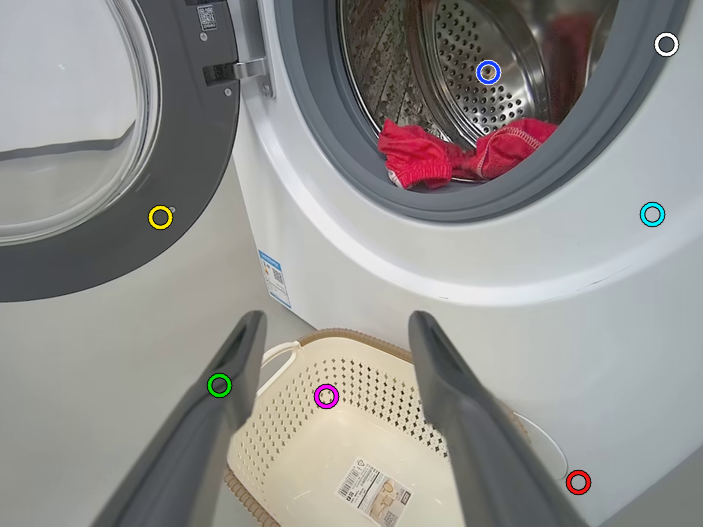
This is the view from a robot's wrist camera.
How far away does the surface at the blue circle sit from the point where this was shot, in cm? Approximately 64.4 centimetres.
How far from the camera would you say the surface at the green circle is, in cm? The depth is 7.6 centimetres.
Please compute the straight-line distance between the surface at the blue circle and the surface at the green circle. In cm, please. I get 71.4 centimetres.
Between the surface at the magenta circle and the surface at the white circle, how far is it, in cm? It comes to 50.7 centimetres.
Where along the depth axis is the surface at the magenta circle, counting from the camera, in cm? About 53.6 centimetres.
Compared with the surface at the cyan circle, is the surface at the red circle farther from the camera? yes
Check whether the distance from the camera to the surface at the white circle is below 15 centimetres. no
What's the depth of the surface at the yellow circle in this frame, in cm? About 43.0 centimetres from the camera.
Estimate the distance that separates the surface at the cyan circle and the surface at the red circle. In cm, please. That's roughly 29.9 centimetres.
